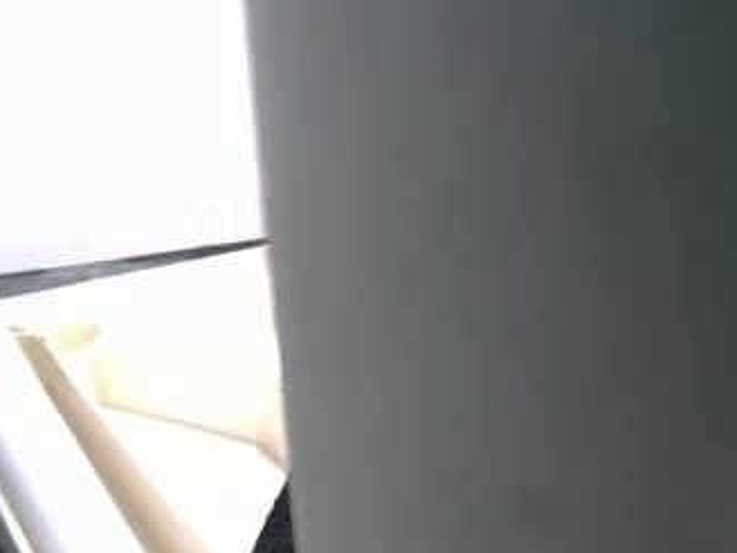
(1) Let me check the distance from the surface at (511, 118) to the surface at (614, 180).
Solution: 0.007 meters
(2) Straight-line distance, the surface at (410, 30) to the surface at (578, 367)?
Solution: 0.021 meters
(3) Estimate how far from the lens the surface at (511, 118) is.
Solution: 0.050 meters
(4) Let me know the depth of the surface at (578, 367).
Solution: 0.050 meters
(5) Not the pixel distance, the real one: how far is the surface at (351, 414) from the surface at (455, 349)?
Solution: 0.011 meters
(6) Less than 0.028 meters between the lens and the surface at (351, 414)? Write 1 for yes and 0 for no.
Solution: 0
(7) How far away does the surface at (410, 30) sit from the point where this was shot?
Solution: 0.052 meters
